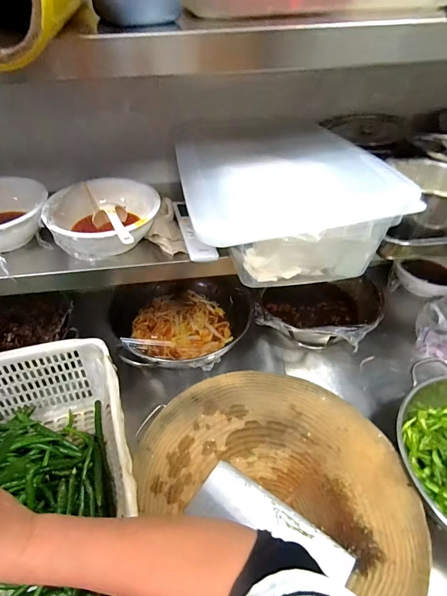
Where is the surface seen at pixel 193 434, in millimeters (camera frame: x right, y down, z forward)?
(-57, 254, 601)

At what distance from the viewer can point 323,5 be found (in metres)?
0.476

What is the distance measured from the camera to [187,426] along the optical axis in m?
0.610

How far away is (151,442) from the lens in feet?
1.906

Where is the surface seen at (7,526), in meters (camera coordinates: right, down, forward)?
(-0.188, 0.199, 0.260)

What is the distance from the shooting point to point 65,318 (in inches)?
30.97

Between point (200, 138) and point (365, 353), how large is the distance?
631 millimetres

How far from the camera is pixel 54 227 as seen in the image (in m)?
0.531

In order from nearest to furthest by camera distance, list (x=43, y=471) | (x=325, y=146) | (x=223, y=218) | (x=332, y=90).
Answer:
(x=223, y=218) → (x=43, y=471) → (x=325, y=146) → (x=332, y=90)

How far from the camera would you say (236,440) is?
1.968 feet

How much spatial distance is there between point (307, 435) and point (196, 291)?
507 mm

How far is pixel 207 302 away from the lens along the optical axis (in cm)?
95.4

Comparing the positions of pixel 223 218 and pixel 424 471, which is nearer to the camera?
pixel 223 218

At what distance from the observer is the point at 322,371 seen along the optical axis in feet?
2.671

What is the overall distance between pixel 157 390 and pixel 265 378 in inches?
11.62

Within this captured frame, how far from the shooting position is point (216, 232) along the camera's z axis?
0.464 metres

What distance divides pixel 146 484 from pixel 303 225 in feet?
1.542

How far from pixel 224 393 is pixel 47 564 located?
0.446m

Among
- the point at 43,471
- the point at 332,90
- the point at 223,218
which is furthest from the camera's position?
the point at 332,90

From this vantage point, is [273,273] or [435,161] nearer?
[273,273]

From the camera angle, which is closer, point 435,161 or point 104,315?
point 435,161

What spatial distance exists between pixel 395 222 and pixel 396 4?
0.274 m

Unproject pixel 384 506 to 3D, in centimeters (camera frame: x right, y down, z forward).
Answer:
(25.2, 33.2, 53.4)
